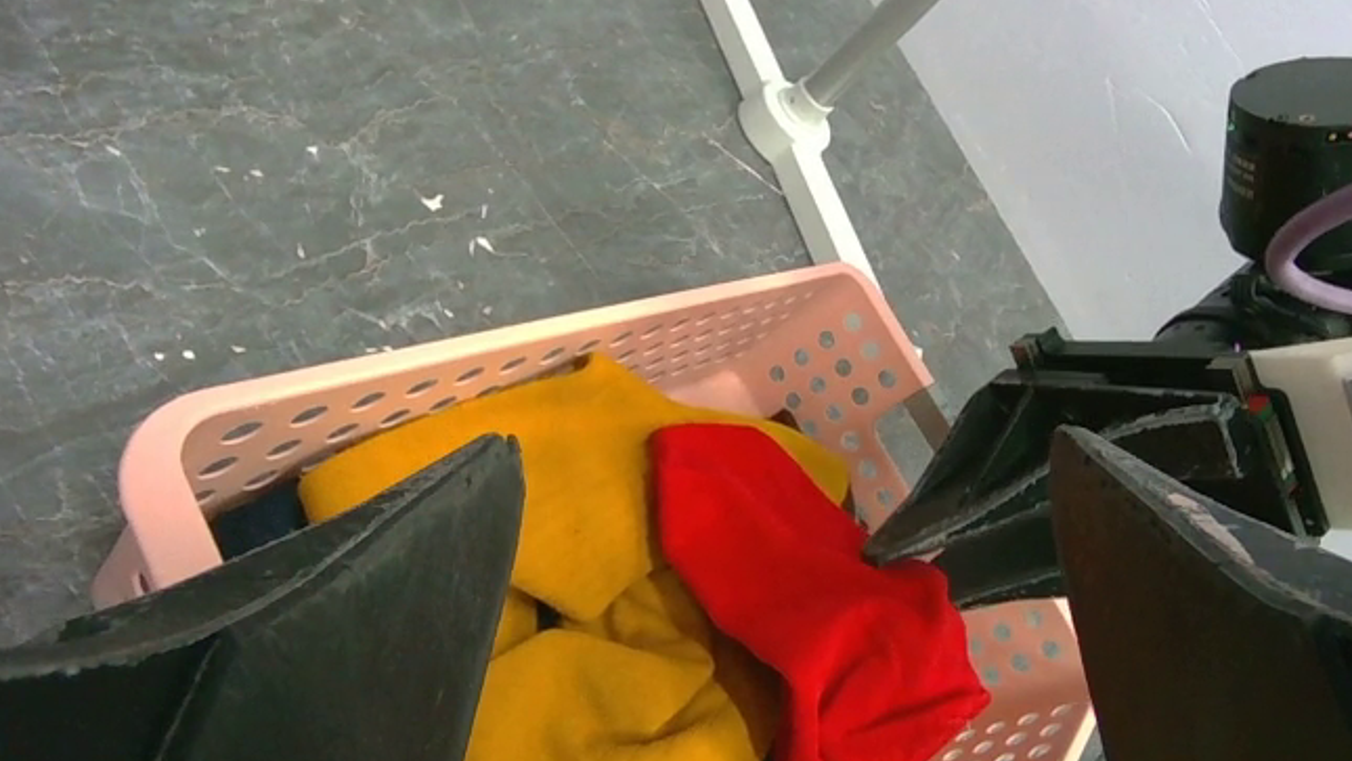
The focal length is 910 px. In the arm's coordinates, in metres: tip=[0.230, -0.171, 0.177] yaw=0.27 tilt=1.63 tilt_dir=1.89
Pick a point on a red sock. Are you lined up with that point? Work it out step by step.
Red sock: pixel (843, 623)
Spot straight below the gripper: (356, 745)
Gap right in the image ~ 0.094 m
Gap up in the image ~ 0.031 m
Image right, in the arm's axes = (cos(yaw), sin(yaw)) = (cos(0.27), sin(0.27)) = (0.964, 0.267)
Image up, in the arm's axes = (-sin(yaw), cos(yaw)) = (-0.267, 0.964)
Move = gap right * image right + gap up * image up = 0.094 * (0.964, 0.267) + 0.031 * (-0.267, 0.964) = (0.082, 0.055) m
New position = tip + move = (0.230, -0.171) + (0.082, 0.055) = (0.312, -0.116) m
Length of the move = sqrt(0.082**2 + 0.055**2) = 0.099 m
Lined up (within 0.02 m)? 0.099 >= 0.02, so no
